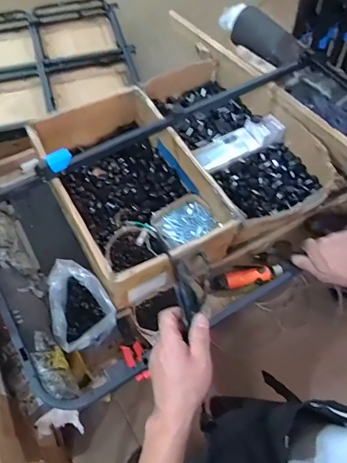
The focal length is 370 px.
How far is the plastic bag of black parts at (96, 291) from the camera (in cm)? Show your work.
Edges: (69, 259), (69, 353)
Actual span parallel to the image plane ≈ 20.9 cm
Apparent span = 353 - 259 = 94 px
Distance from the camera = focal length · actual span / apparent span = 370 · 20.9 / 94 = 82.3 cm
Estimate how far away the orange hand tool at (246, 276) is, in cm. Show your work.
Edges: (210, 286), (282, 268)
Actual span parallel to the image plane ≈ 19.6 cm
Apparent span = √((282 - 210)² + (286 - 268)²) = 74 px
Distance from the camera = focal length · actual span / apparent span = 370 · 19.6 / 74 = 98.0 cm
